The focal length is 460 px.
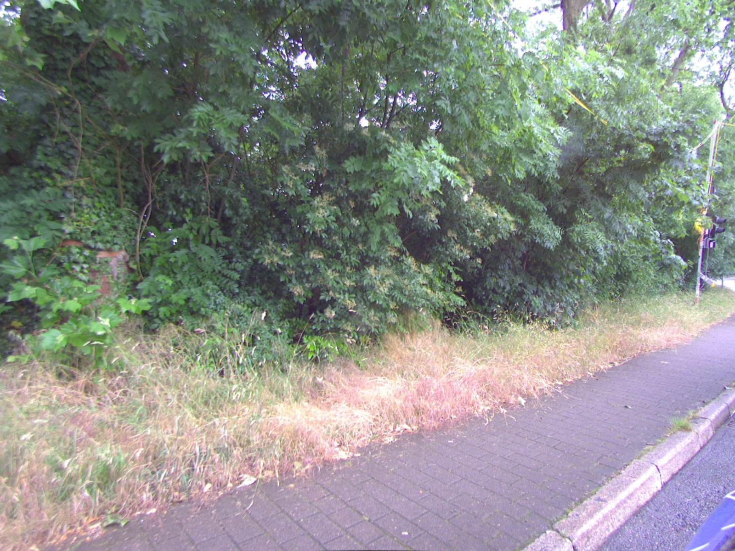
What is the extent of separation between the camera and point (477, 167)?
18.2ft

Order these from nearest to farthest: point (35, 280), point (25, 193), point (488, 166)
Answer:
point (35, 280) → point (25, 193) → point (488, 166)

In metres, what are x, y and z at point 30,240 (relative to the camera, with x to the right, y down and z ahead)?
(-2.49, -0.25, 3.41)

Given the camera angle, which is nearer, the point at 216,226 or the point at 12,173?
the point at 12,173

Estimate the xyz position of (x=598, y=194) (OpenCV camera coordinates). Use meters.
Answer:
(4.04, -1.36, 7.88)

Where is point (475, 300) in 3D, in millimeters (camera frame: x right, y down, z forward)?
(1975, 431, 8272)

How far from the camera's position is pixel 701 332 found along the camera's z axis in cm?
1004

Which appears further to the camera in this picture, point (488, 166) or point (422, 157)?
point (488, 166)

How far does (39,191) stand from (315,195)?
8.35 feet

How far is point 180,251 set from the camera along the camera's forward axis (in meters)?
4.33

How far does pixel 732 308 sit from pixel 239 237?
1688cm

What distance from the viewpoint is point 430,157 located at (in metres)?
3.66

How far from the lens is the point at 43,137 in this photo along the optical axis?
390cm

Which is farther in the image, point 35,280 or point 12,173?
point 12,173

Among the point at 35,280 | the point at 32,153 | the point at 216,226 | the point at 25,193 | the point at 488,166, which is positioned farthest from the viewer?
the point at 488,166

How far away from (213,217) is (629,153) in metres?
6.41

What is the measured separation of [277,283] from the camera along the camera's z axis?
517 cm

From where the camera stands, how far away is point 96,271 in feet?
13.0

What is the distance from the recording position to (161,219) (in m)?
4.80

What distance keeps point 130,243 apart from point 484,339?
471cm

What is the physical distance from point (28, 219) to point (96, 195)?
57cm

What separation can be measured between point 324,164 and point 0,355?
3.02 m

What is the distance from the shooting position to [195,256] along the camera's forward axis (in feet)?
14.5
